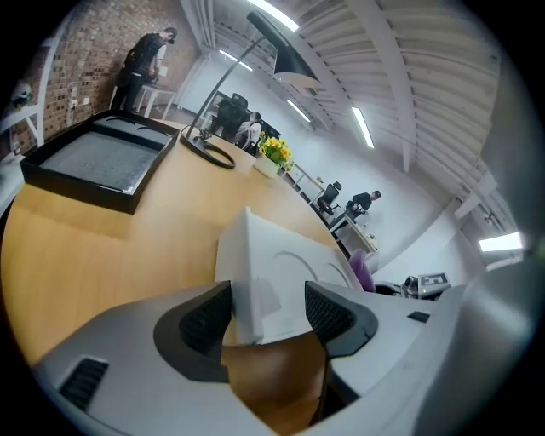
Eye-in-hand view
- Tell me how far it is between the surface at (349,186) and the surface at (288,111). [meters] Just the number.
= 3.84
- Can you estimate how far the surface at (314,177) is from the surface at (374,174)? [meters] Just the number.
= 1.93
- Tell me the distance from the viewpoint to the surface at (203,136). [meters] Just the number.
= 0.41
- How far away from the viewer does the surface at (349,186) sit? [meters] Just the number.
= 3.35
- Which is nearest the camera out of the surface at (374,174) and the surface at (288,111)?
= surface at (374,174)
